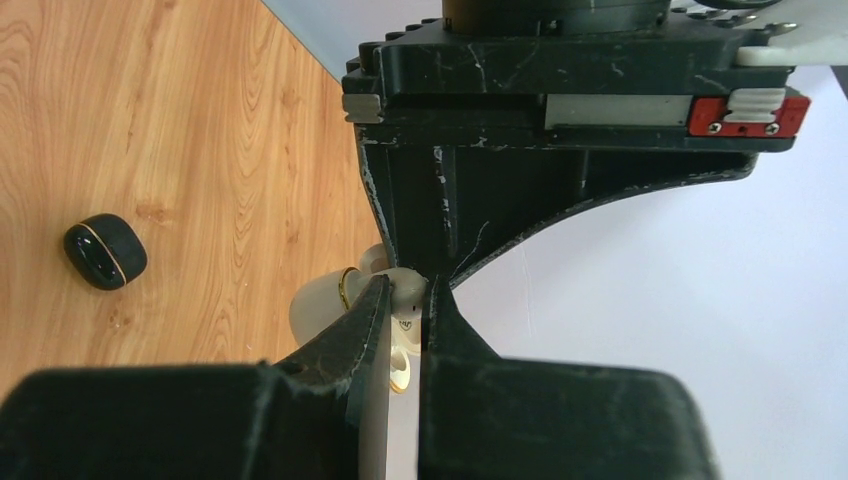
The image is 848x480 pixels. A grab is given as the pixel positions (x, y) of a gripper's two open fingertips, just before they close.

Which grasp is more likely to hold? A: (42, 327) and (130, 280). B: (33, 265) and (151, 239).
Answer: B

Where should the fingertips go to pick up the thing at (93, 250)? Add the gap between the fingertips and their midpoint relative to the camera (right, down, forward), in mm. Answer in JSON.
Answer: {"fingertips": [[48, 279], [144, 233]], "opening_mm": 76, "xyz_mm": [-236, 12, 316]}

